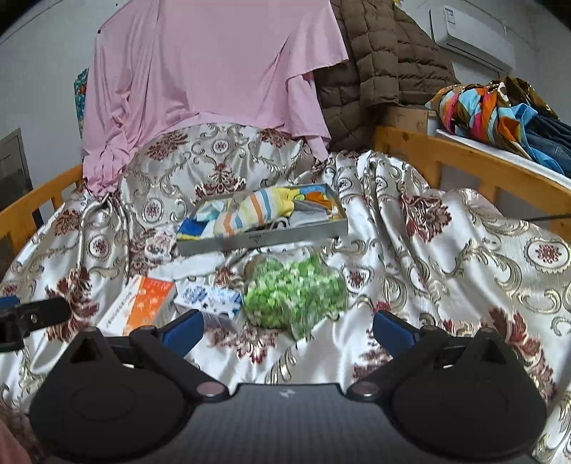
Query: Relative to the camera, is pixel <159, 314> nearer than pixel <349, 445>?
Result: No.
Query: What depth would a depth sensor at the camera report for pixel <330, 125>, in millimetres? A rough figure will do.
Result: 858 mm.
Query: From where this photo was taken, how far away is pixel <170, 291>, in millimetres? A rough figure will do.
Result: 371 mm.
